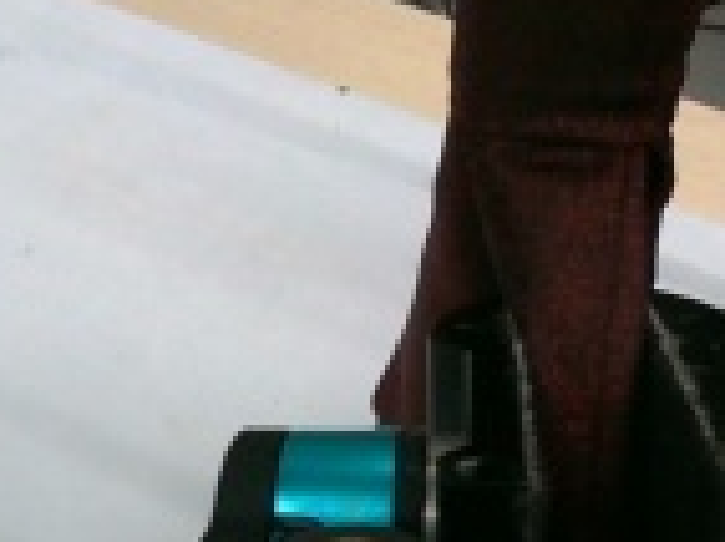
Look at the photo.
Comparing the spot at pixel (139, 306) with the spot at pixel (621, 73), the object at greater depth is the spot at pixel (139, 306).
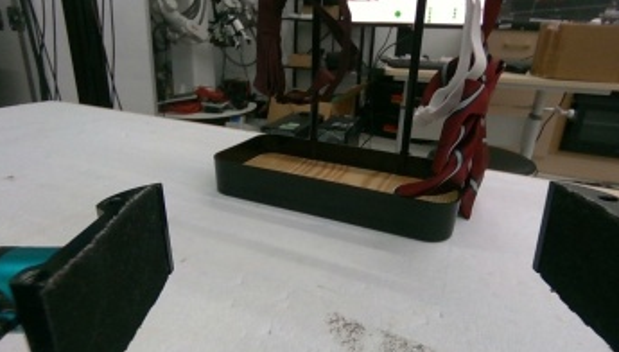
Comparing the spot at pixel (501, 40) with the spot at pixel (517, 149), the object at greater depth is the spot at pixel (501, 40).
